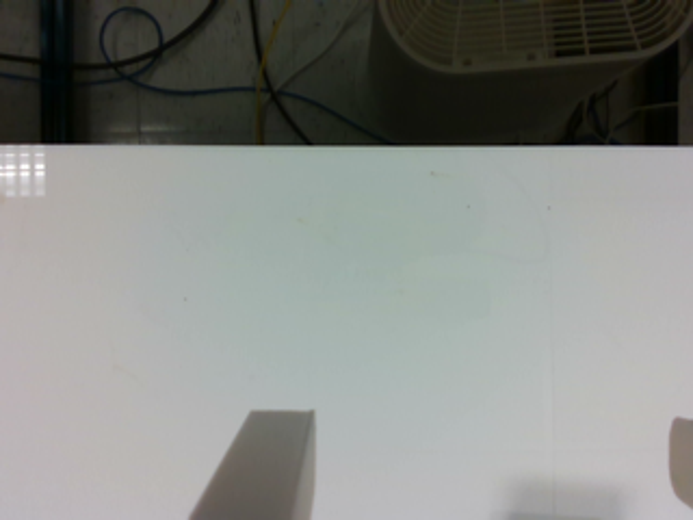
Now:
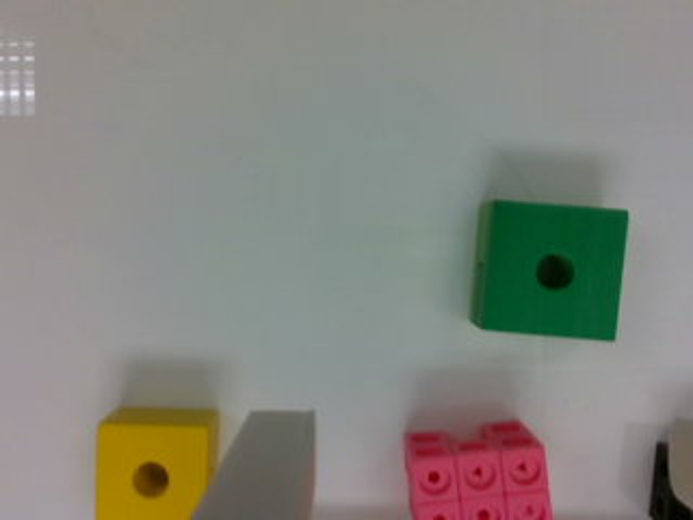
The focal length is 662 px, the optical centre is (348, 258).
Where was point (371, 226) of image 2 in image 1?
out of view
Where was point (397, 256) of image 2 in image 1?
out of view
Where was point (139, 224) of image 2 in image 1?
out of view
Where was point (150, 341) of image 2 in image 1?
out of view
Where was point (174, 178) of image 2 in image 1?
out of view
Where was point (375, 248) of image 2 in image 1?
out of view
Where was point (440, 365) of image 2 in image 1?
out of view
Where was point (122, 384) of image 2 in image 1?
out of view
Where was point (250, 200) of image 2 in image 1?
out of view
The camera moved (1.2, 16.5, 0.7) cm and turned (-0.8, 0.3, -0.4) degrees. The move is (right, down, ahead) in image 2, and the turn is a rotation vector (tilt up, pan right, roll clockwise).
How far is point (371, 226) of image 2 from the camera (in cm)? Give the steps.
In image 1: out of view, so can't triangulate
Depth ≈ 27.2 cm
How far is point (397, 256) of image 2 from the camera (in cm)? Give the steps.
In image 1: out of view, so can't triangulate
Depth ≈ 27.2 cm
